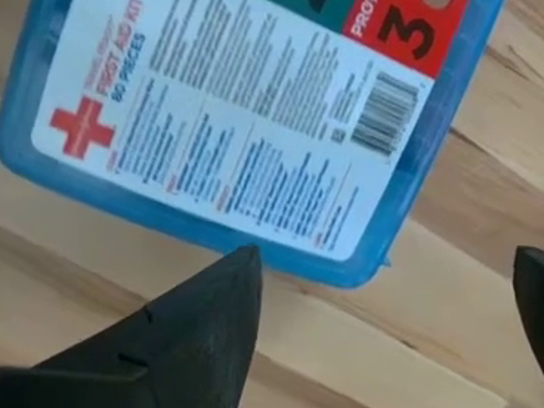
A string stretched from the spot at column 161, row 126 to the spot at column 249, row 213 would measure 1.5 inches.
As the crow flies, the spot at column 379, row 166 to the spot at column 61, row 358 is 4.6 inches.
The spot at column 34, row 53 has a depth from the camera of 6.0 inches.
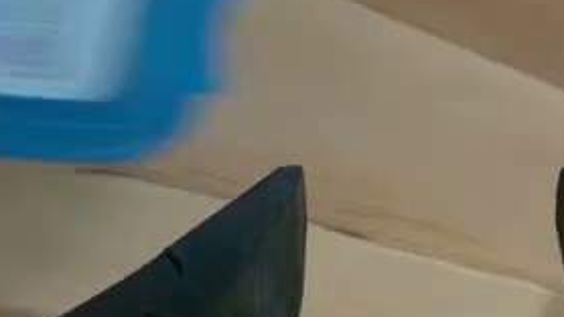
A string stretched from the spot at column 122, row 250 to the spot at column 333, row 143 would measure 2.1 inches.
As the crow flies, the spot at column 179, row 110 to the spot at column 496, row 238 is 4.2 inches.
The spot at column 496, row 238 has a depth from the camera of 6.8 inches.
